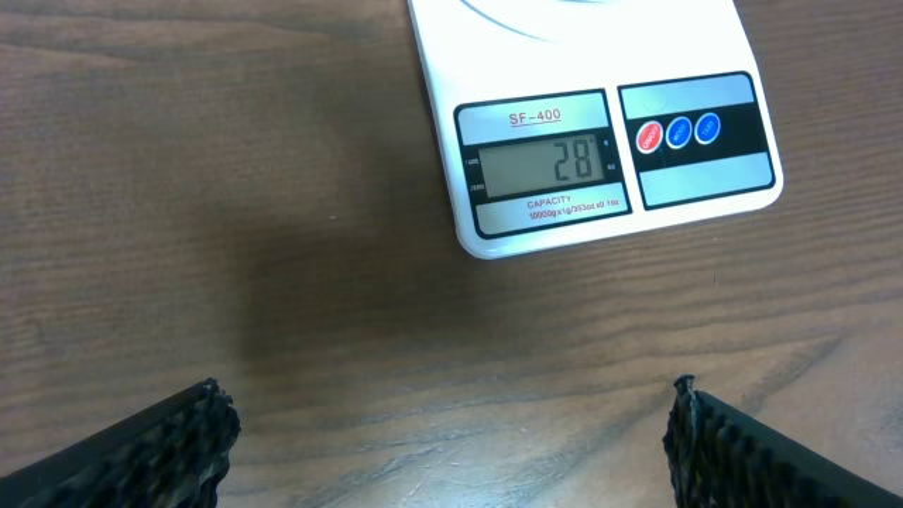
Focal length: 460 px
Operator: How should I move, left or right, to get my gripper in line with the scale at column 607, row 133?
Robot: right
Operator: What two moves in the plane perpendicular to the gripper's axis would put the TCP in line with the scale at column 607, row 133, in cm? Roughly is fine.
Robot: 7 centimetres right and 3 centimetres up
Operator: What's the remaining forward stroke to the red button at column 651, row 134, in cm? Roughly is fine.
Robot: 13 centimetres
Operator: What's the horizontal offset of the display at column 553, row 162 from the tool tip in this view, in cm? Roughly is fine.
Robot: 4 centimetres right
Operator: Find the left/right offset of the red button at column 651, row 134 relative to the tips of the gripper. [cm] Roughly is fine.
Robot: 9 centimetres right
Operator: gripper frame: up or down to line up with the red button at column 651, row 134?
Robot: up
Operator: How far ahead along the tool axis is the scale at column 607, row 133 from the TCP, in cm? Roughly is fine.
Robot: 13 centimetres
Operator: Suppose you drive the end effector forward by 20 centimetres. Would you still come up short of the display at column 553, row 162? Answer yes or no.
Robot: no
